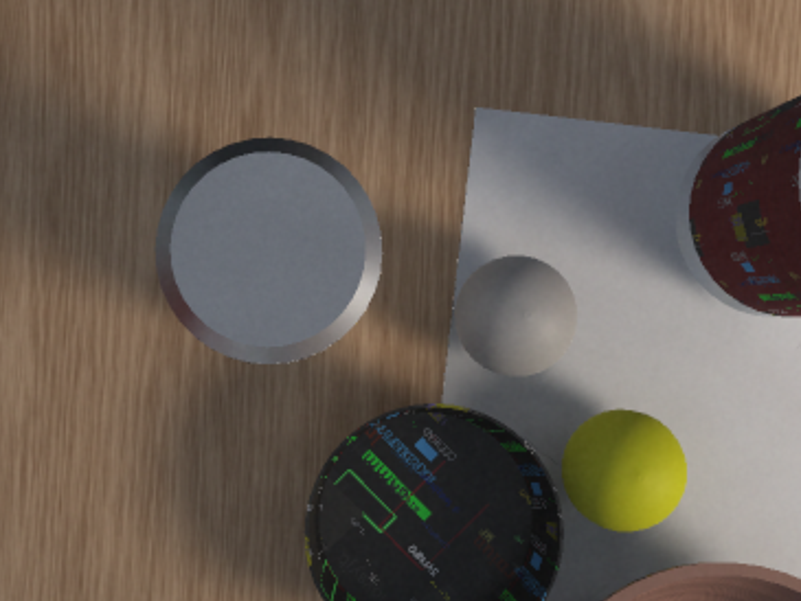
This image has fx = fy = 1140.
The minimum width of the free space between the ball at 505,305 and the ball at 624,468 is 0.9in.
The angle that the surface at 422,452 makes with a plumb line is 90°.
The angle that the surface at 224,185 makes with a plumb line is 90°.
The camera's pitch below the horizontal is 85°.
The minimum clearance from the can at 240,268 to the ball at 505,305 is 1.3in.
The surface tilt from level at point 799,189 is 90°.
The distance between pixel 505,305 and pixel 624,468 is 2.5in.
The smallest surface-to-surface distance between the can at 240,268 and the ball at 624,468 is 3.3in.
